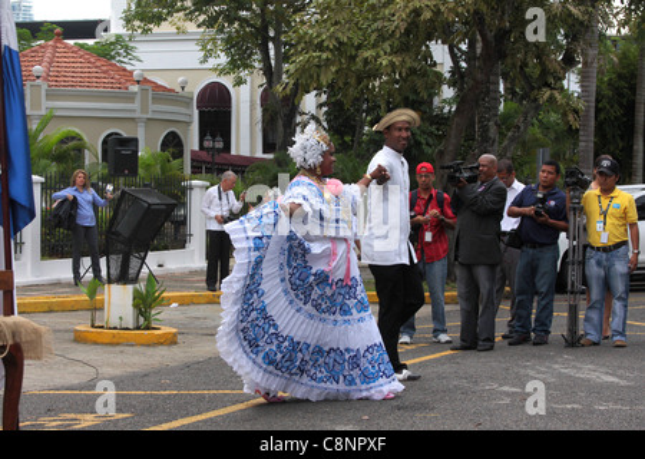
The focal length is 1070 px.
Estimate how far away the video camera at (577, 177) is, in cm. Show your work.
Endpoints: (564, 181), (591, 181)
Real span ≈ 27.1 cm
Apparent span = 591 − 564 = 27 px
Distance = focal length × real span ÷ apparent span = 1070 × 27.1 ÷ 27 = 1074.0 cm
